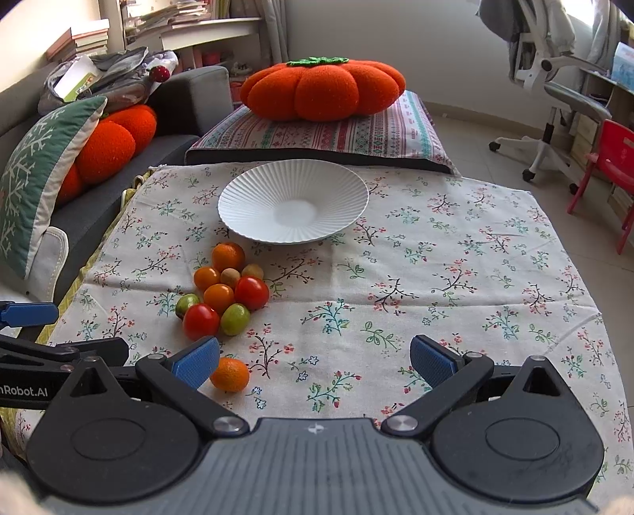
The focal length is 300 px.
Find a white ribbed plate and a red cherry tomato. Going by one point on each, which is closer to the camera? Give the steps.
White ribbed plate: at (293, 201), depth: about 45.3 cm
Red cherry tomato: at (252, 292), depth: about 31.1 cm
Comparison: 31.1 < 45.3
Answer: red cherry tomato
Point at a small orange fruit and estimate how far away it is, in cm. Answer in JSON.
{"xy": [232, 374], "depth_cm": 24.3}
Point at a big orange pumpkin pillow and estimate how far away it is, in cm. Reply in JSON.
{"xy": [316, 88], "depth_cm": 47.1}
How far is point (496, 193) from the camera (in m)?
0.47
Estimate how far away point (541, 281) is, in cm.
32.1
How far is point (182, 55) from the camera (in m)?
1.30
